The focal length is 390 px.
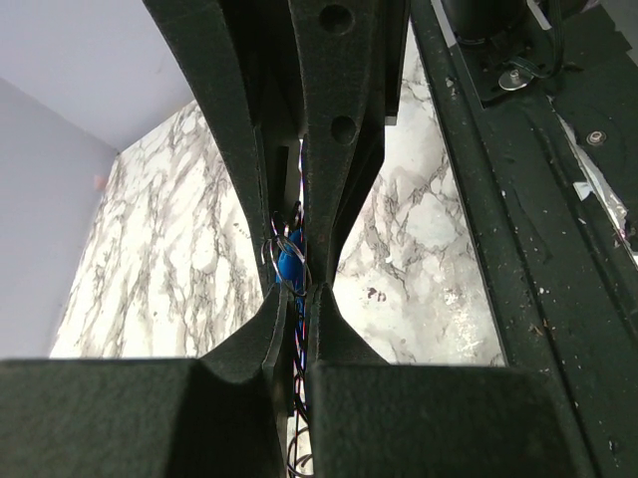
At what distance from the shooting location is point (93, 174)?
85.5 cm

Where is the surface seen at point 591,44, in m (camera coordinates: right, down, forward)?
(0.227, -0.169, 0.326)

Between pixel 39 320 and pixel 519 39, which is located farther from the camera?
pixel 39 320

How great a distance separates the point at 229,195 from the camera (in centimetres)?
54.9

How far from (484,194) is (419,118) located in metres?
0.123

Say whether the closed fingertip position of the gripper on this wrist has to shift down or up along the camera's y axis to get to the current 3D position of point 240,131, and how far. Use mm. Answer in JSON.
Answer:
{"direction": "up", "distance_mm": 55}

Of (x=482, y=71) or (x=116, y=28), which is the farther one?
(x=116, y=28)

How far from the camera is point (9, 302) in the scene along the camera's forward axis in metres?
0.648

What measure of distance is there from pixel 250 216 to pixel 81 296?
0.684 metres

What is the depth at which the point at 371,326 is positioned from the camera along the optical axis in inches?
13.15

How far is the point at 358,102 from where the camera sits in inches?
4.37

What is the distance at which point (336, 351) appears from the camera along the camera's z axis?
0.083 metres

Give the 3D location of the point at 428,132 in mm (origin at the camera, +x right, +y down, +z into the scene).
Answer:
(106, -112, 392)

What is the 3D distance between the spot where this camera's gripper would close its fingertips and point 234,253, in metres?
0.351

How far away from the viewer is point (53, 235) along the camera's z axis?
0.743 m

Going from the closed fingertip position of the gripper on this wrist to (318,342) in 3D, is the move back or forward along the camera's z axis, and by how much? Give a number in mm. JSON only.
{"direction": "back", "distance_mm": 61}

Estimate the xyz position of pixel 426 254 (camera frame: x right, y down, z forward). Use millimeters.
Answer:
(89, 9, 334)

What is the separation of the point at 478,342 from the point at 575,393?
65 mm

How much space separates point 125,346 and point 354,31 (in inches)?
21.94

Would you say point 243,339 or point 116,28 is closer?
point 243,339

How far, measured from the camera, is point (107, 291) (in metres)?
0.636

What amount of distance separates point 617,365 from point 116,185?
2.864 feet

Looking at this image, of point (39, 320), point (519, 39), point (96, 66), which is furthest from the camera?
point (96, 66)

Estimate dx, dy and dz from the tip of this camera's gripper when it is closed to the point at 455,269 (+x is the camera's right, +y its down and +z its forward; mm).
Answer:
(113, 2, 165)

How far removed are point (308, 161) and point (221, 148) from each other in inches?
1.17

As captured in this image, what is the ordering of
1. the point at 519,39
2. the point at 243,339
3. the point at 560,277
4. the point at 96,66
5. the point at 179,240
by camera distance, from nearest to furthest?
the point at 243,339
the point at 560,277
the point at 519,39
the point at 179,240
the point at 96,66

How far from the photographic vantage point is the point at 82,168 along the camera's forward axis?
837 mm
